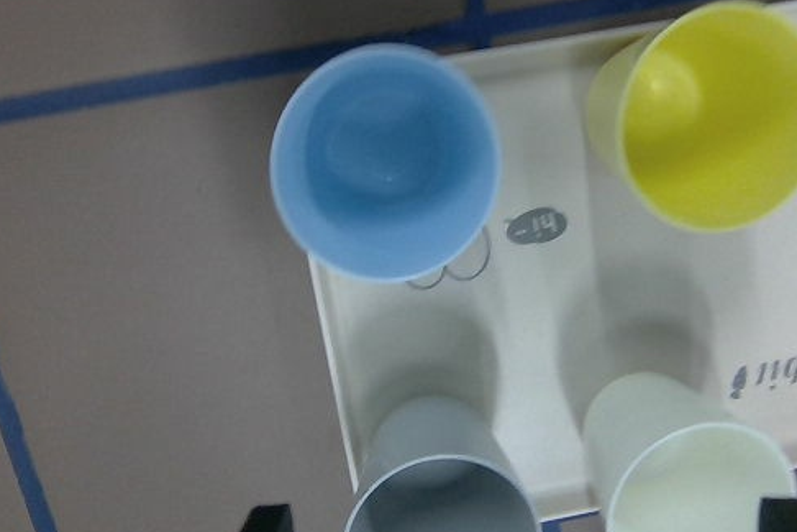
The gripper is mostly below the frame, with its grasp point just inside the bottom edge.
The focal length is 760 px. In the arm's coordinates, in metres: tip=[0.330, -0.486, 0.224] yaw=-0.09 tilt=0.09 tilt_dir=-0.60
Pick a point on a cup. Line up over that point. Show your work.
Cup: at (681, 475)
Going straight down, the gripper lands at: (457, 293)
Error right in the image ≈ 0.102 m
Error up in the image ≈ -0.083 m
Image right, in the arm's axes = (cos(yaw), sin(yaw)) = (cos(-0.09), sin(-0.09)) = (0.996, -0.090)
Image up, in the arm's axes = (-sin(yaw), cos(yaw)) = (0.090, 0.996)
Move = error right × image right + error up × image up = 0.102 × (0.996, -0.090) + (-0.083) × (0.090, 0.996) = (0.094, -0.092) m
Target = tip + move = (0.330, -0.486) + (0.094, -0.092) = (0.424, -0.578) m
Distance to move = √(0.094² + (-0.092)²) = 0.132 m
Lined up to begin with (within 0.02 m)? 0.132 ≥ 0.02, so no
